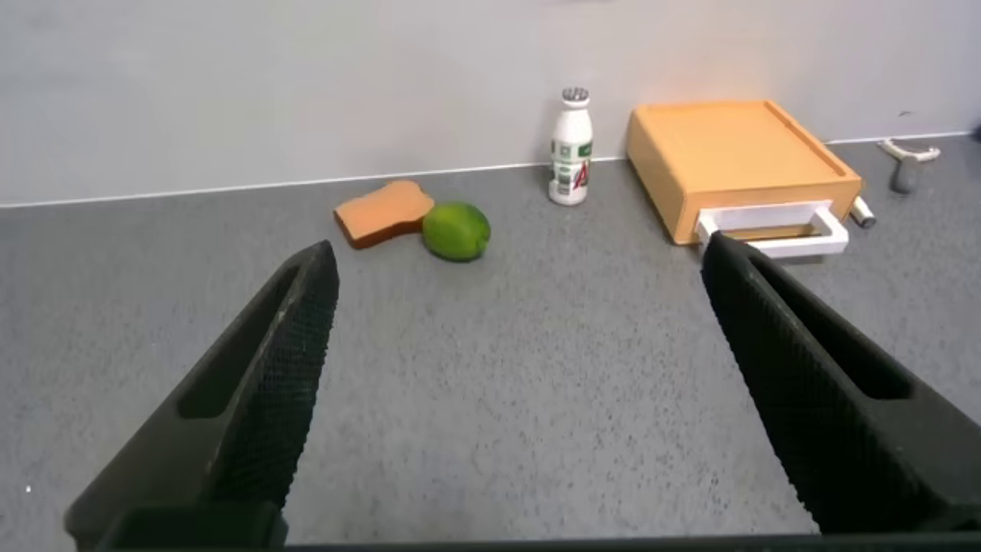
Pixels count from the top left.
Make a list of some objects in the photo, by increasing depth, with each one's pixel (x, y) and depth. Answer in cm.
- green lime: [454, 230], 55.0 cm
- white bottle: [572, 135], 58.6 cm
- wooden drawer box: [690, 158], 58.7 cm
- bread slice: [399, 207], 63.0 cm
- peeler with gray handle: [908, 174], 64.3 cm

